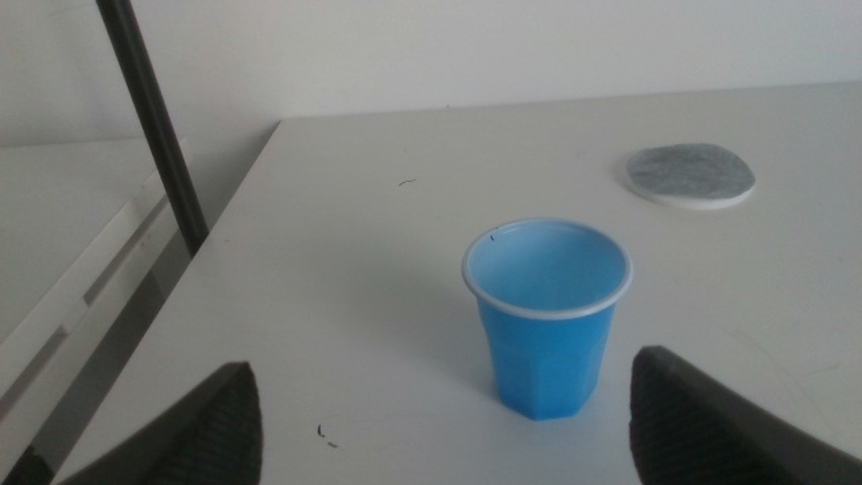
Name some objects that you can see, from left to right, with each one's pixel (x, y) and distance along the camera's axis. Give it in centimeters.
1. blue cup: [547, 291]; 30.7 cm
2. gray round lid: [694, 175]; 45.5 cm

